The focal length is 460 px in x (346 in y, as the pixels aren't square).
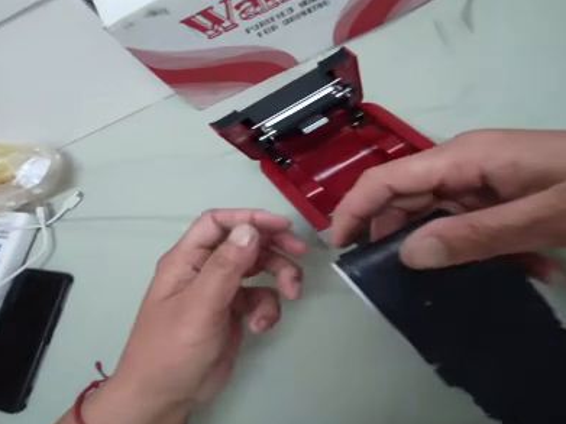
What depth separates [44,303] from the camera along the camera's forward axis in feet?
1.608

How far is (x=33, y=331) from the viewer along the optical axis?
18.90 inches

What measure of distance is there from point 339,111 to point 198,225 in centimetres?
20.7

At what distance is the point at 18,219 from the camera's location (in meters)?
0.525

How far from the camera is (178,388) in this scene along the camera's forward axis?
23.8cm

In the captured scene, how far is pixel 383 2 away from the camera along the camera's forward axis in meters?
0.465

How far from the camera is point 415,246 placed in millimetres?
184

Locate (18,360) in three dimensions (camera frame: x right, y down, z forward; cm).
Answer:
(-26.8, 19.6, 47.1)

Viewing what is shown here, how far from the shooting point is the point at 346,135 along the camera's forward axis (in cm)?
40.4

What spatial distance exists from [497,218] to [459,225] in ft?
0.044

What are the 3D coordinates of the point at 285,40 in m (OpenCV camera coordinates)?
(0.004, -0.239, 0.455)

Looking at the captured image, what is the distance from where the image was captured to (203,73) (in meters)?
0.463

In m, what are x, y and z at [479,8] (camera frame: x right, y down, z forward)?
(0.203, -0.278, 0.465)

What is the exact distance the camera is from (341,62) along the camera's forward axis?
31.5 centimetres

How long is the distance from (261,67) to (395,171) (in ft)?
1.126
